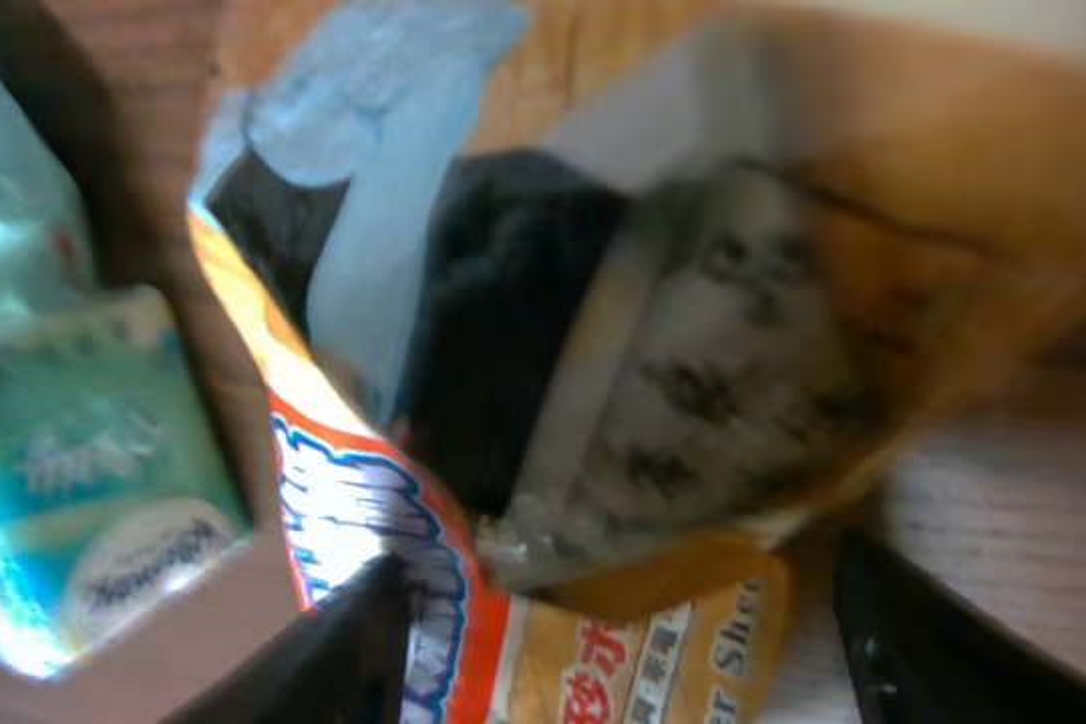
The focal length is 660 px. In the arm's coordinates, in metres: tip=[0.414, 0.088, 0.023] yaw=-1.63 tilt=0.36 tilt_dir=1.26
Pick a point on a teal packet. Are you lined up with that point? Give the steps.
Teal packet: at (105, 511)
Where the gripper would land: (607, 586)
Gap right in the picture ≈ -0.120 m
Gap up in the picture ≈ -0.015 m, ignoring height (the point only appears above the landing spot because of the viewpoint)
Picture right, in the arm's axes = (cos(yaw), sin(yaw)) = (cos(-1.63), sin(-1.63)) = (-0.059, -0.998)
Picture up, in the arm's axes = (-sin(yaw), cos(yaw)) = (0.998, -0.059)
Move = gap right × picture right + gap up × picture up = -0.120 × (-0.059, -0.998) + (-0.015) × (0.998, -0.059) = (-0.008, 0.121) m
Goal = tip + move = (0.414, 0.088) + (-0.008, 0.121) = (0.406, 0.209) m
Distance to move = √((-0.008)² + 0.121²) = 0.121 m
Lined up (within 0.02 m)? 0.121 ≥ 0.02, so no
